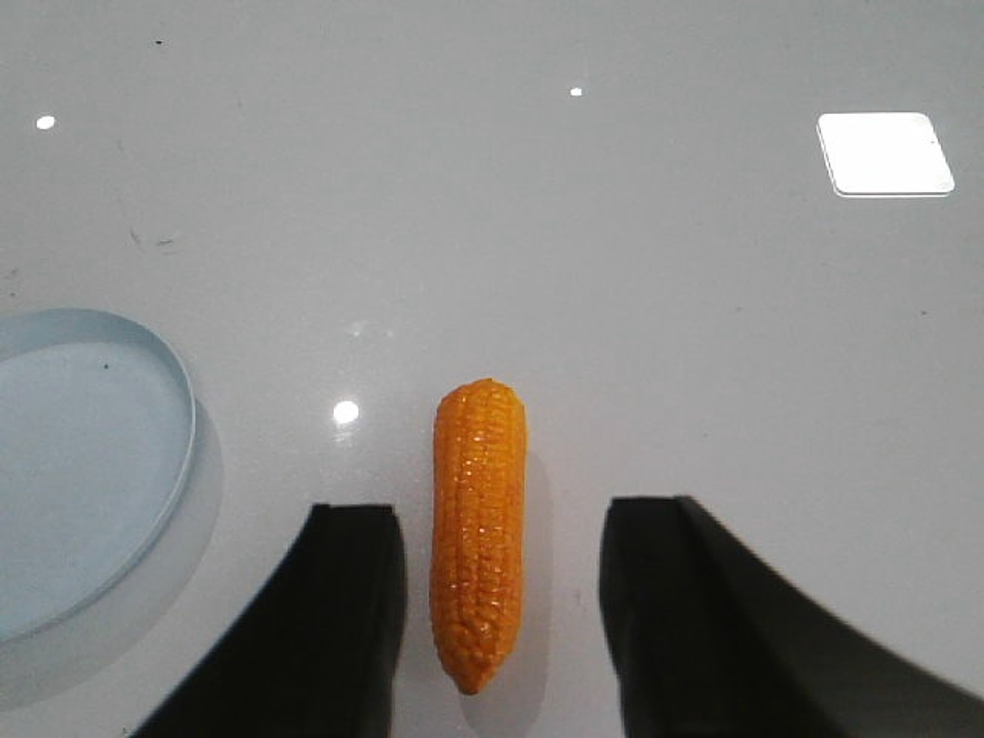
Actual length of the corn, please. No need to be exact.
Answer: approximately 14 centimetres
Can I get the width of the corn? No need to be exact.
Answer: approximately 4 centimetres
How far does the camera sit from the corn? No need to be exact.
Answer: approximately 35 centimetres
